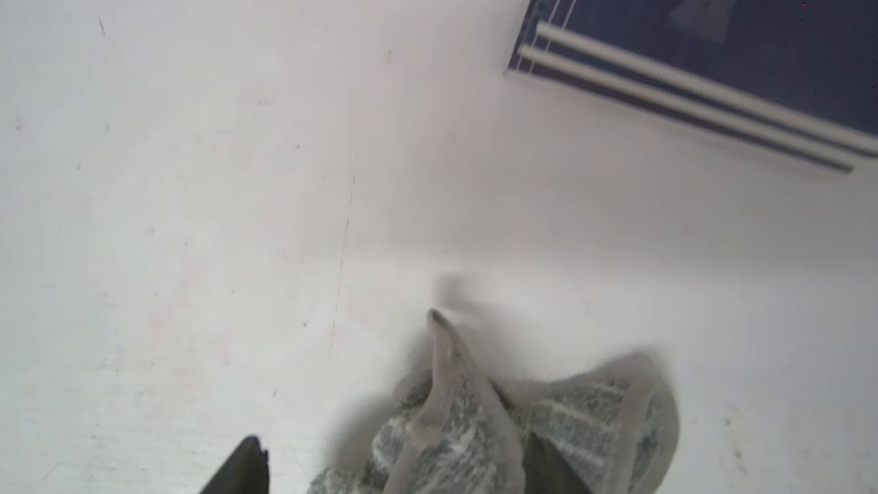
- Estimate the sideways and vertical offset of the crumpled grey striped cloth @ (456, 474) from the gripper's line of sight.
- 21 mm to the right and 37 mm down
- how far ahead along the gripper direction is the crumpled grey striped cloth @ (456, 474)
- 23 mm
